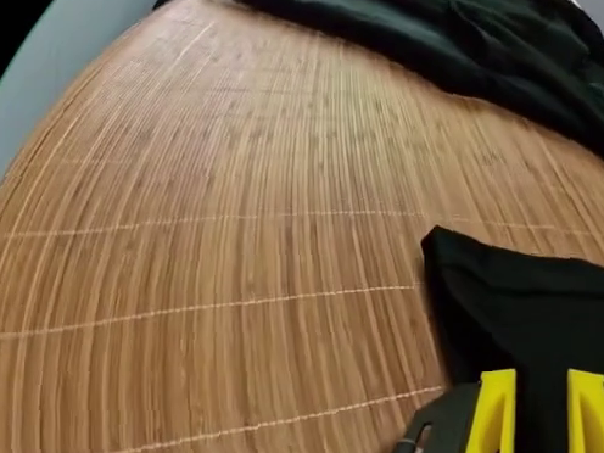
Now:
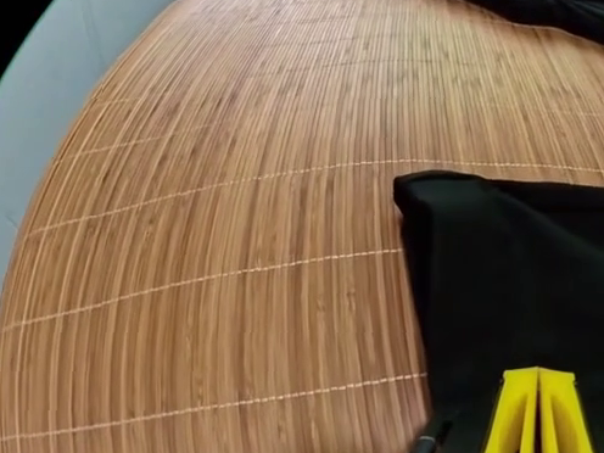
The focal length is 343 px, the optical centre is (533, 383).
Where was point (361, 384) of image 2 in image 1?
[366, 403]
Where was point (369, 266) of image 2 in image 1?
[359, 301]
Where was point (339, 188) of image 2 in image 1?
[321, 232]
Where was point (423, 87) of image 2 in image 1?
[381, 146]
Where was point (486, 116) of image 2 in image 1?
[436, 176]
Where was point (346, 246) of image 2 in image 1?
[335, 284]
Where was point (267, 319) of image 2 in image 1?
[267, 348]
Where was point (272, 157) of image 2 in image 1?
[252, 198]
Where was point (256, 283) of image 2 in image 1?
[252, 315]
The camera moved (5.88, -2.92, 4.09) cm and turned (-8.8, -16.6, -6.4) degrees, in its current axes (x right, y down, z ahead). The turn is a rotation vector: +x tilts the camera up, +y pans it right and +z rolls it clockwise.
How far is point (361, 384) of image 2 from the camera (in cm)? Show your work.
In image 1: (366, 403)
Lens distortion: too large to triangulate
Depth ≈ 18.9 cm
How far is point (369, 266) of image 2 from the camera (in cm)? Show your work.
In image 1: (359, 301)
Lens distortion: too large to triangulate
Depth ≈ 20.4 cm
